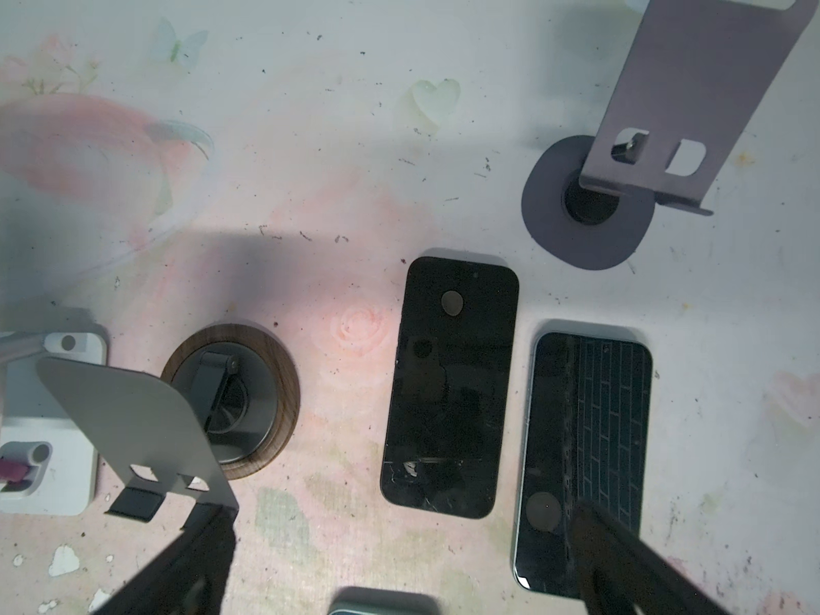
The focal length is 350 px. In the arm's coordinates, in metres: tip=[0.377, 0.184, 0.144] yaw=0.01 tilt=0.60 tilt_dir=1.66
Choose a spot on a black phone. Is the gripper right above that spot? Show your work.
Black phone: pixel (444, 434)
Where the gripper would land: (405, 433)
Gap right in the picture ≈ 0.025 m
Gap up in the picture ≈ 0.000 m
Picture right, in the arm's axes = (cos(yaw), sin(yaw)) = (cos(0.01), sin(0.01)) = (1.000, 0.010)
Picture up, in the arm's axes = (-sin(yaw), cos(yaw)) = (-0.010, 1.000)
Move = gap right × picture right + gap up × picture up = 0.025 × (1.000, 0.010) + 0.000 × (-0.010, 1.000) = (0.025, 0.000) m
Target = tip + move = (0.377, 0.184) + (0.025, 0.000) = (0.402, 0.184) m
Distance to move = √(0.025² + 0.000²) = 0.025 m
Lined up (within 0.02 m)? 0.025 ≥ 0.02, so no
